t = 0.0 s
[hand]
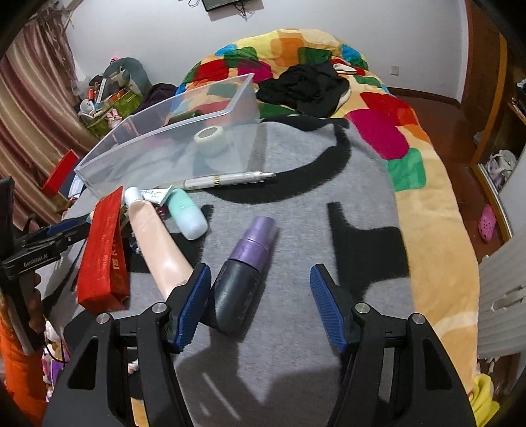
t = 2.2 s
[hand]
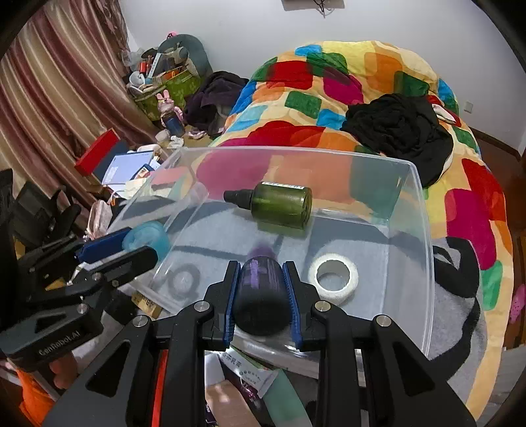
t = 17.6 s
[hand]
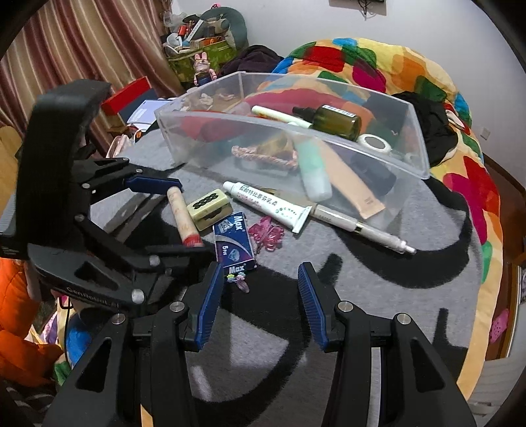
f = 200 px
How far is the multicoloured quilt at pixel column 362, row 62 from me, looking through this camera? 502 millimeters
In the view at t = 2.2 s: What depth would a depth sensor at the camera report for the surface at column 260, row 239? 208 millimeters
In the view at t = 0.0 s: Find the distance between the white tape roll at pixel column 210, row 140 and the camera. 168 millimeters
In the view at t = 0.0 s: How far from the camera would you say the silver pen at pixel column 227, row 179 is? 191 millimeters
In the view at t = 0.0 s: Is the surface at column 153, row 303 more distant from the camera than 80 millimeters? yes
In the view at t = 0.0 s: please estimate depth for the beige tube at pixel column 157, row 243 152 millimeters
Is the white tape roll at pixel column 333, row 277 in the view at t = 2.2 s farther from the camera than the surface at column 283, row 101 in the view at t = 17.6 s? no
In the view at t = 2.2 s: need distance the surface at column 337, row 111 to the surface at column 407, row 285 560 millimeters
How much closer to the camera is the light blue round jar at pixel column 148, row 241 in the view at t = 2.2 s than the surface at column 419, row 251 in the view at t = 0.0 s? 104 millimeters
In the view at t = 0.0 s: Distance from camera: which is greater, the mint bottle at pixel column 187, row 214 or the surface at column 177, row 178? the surface at column 177, row 178
